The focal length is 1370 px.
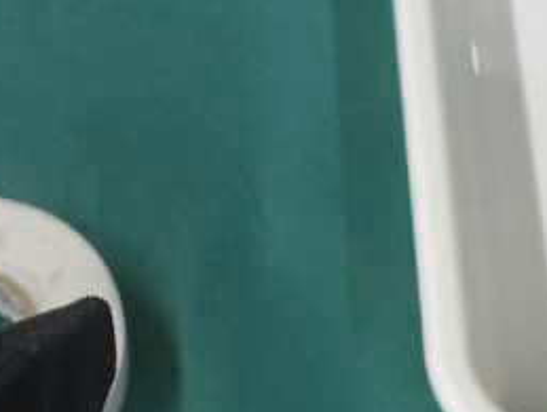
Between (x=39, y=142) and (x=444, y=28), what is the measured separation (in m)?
0.108

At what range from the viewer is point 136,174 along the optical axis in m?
0.358

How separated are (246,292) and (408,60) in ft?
0.230

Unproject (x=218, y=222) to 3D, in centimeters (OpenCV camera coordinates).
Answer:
(-1.4, 0.4, 35.3)

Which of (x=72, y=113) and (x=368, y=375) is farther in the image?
(x=72, y=113)

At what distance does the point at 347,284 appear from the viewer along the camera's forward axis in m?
0.345

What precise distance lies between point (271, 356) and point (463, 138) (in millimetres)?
78

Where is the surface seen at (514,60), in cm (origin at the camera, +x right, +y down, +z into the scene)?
(6.7, -4.1, 38.2)

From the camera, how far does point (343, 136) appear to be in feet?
1.202

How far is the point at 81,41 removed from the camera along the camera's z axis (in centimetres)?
37.7

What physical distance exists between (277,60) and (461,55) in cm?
5.0

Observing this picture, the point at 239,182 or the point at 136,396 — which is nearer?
the point at 136,396

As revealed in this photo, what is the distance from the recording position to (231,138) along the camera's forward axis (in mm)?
365

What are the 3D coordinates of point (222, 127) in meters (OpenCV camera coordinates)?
(-0.013, -0.021, 0.366)

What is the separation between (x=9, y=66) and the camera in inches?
14.66

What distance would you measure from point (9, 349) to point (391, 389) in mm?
211

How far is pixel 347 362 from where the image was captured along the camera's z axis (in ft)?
1.100

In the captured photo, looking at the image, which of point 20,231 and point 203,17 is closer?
point 20,231

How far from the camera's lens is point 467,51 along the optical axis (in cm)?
38.1

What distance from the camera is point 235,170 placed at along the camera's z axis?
1.181ft

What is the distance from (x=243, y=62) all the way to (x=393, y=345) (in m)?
0.091
